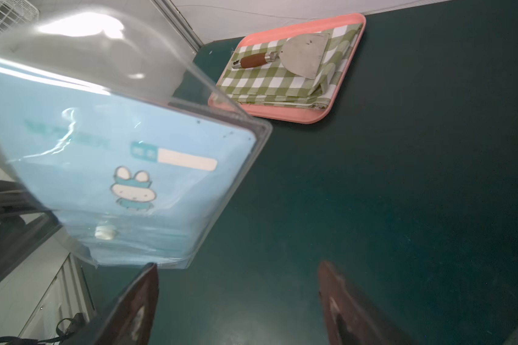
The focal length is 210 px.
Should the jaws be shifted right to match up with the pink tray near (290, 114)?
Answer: Yes.
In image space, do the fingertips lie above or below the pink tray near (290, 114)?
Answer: The fingertips appear below the pink tray near (290, 114) in the frame.
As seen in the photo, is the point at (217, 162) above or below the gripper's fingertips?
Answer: In the photo, the point at (217, 162) is above the gripper's fingertips.
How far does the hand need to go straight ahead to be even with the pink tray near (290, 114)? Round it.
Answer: That'd be 30 cm.
